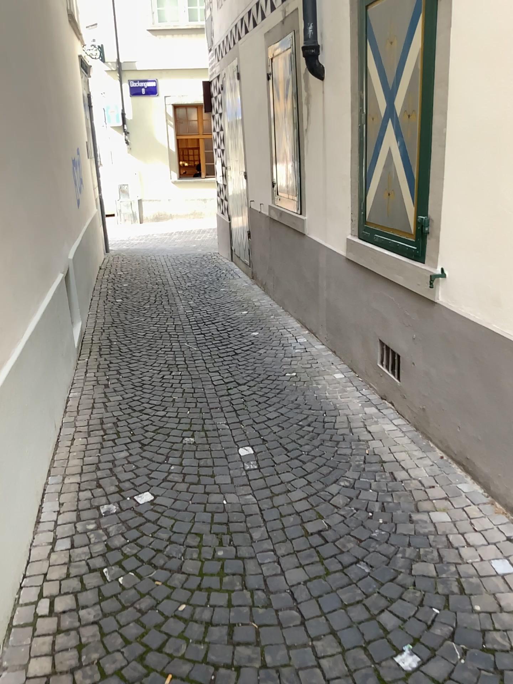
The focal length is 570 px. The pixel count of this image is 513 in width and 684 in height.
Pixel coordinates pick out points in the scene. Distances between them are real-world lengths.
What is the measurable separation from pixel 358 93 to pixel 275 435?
2.23 metres

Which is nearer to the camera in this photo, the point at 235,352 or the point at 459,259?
the point at 459,259

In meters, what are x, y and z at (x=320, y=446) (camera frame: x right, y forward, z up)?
(0.37, 3.25, -0.64)

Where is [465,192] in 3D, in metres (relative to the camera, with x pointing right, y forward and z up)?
(0.97, 2.61, 0.65)

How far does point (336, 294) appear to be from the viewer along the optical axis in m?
4.46

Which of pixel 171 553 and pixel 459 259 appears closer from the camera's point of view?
pixel 171 553

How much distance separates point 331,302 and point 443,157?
197 centimetres

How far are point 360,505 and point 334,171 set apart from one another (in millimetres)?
2565

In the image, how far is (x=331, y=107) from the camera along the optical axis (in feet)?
13.4

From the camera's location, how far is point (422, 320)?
3.13 m

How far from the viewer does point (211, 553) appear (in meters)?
2.41

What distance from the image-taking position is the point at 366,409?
12.0 ft

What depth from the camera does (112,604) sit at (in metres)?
2.11

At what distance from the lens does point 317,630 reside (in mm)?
2006

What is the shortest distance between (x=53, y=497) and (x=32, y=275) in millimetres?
1176

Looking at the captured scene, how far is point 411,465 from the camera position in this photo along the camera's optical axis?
2963 mm

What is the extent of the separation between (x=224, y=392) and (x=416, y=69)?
92.6 inches

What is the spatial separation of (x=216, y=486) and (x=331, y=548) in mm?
729

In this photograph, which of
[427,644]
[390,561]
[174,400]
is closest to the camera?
[427,644]

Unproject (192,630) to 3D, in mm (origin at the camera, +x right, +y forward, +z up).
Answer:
(-223, 2002, -1046)

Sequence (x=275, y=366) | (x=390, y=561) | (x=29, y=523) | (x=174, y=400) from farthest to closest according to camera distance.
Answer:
(x=275, y=366) > (x=174, y=400) > (x=390, y=561) > (x=29, y=523)

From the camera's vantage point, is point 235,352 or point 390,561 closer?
point 390,561

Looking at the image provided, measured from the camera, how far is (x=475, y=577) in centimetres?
217
